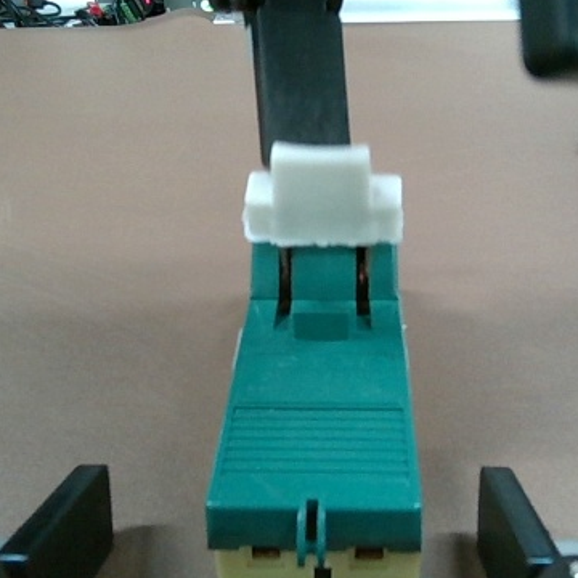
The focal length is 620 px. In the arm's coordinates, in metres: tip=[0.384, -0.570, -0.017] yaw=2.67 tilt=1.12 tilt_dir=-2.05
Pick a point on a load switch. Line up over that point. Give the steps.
Load switch: at (317, 439)
Where the gripper would land: (296, 503)
Error right in the picture ≈ 0.006 m
Error up in the picture ≈ -0.012 m, ignoring height (the point only appears above the landing spot because of the viewpoint)
Picture right, in the arm's axes = (cos(yaw), sin(yaw)) = (cos(2.67), sin(2.67)) = (-0.891, 0.454)
Picture up, in the arm's axes = (-sin(yaw), cos(yaw)) = (-0.454, -0.891)
Move = error right × picture right + error up × picture up = 0.006 × (-0.891, 0.454) + (-0.012) × (-0.454, -0.891) = (0.000, 0.013) m
Target = tip + move = (0.384, -0.570) + (0.000, 0.013) = (0.384, -0.557) m
Distance to move = √(0.000² + 0.013²) = 0.013 m
Lined up to begin with (within 0.02 m)? 0.013 < 0.02, so yes
